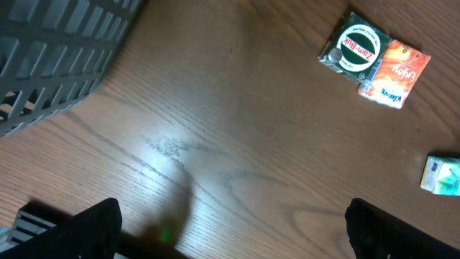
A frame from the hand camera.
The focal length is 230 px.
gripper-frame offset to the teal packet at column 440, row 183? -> 30.0 centimetres right, 14.3 centimetres down, 19.5 centimetres forward
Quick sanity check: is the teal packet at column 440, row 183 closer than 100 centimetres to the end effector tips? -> Yep
